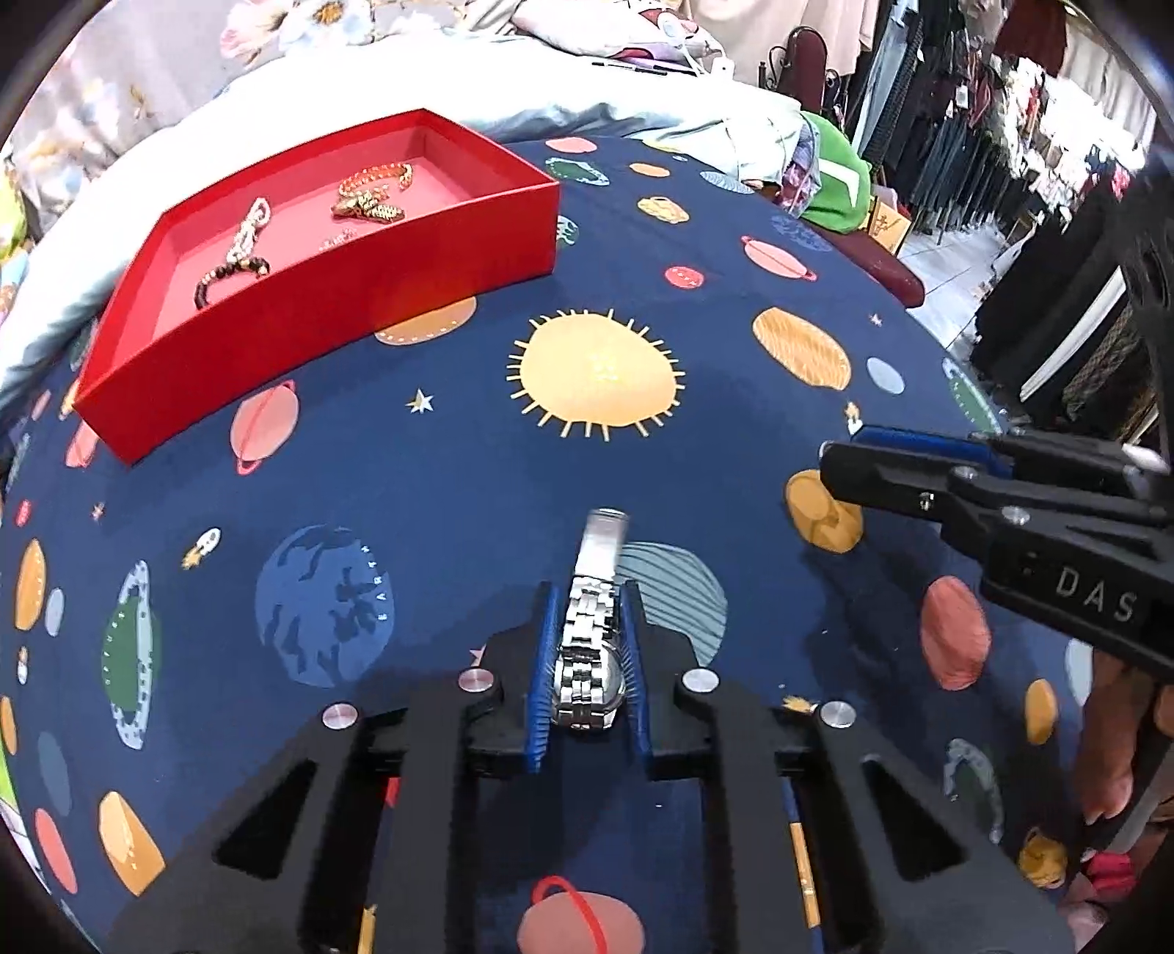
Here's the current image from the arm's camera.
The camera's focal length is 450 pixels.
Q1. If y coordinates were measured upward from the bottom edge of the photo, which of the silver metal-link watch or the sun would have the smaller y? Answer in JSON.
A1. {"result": "the silver metal-link watch"}

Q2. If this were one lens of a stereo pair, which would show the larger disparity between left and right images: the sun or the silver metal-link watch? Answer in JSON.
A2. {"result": "the silver metal-link watch"}

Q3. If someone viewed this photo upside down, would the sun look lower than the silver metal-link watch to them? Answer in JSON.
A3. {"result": "yes"}

